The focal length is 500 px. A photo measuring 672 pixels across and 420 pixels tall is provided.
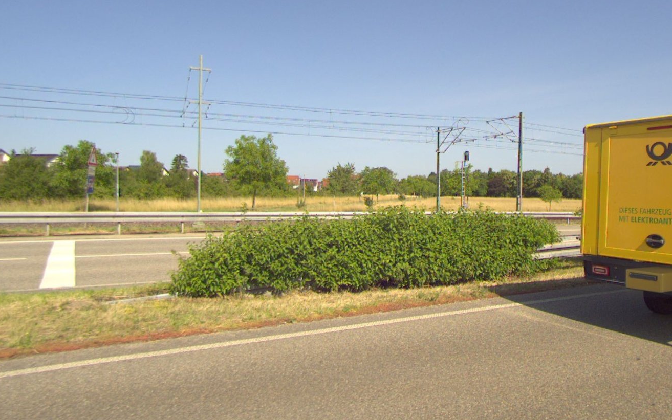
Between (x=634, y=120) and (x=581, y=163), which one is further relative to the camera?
(x=581, y=163)

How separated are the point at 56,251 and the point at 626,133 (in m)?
12.0

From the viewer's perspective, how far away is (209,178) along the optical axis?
76.7 m

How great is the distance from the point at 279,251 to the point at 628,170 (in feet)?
17.0

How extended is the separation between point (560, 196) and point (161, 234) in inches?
548

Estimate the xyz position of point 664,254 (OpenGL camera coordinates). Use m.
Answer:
(2.69, -0.35, -4.02)

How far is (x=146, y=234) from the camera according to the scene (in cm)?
1627

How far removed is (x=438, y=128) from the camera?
43998 mm

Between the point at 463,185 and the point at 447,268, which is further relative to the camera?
the point at 463,185

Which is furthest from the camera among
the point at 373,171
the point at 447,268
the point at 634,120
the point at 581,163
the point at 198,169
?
the point at 373,171

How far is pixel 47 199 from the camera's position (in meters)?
48.5

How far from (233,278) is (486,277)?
175 inches

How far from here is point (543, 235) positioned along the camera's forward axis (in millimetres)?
5041

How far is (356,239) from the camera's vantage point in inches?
336

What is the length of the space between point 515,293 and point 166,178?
212 feet

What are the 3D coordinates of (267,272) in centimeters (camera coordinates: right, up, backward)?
(-105, -92, -785)

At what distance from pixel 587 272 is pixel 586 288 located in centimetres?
14

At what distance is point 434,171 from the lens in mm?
44181

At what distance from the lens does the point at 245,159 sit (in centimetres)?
4397

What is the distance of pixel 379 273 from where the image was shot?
8526mm

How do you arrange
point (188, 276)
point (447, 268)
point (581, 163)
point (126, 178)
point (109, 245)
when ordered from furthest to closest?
point (126, 178) > point (109, 245) > point (447, 268) > point (188, 276) > point (581, 163)

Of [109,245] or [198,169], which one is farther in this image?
[198,169]

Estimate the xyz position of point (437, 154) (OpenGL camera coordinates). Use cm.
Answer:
(898, 469, -4400)
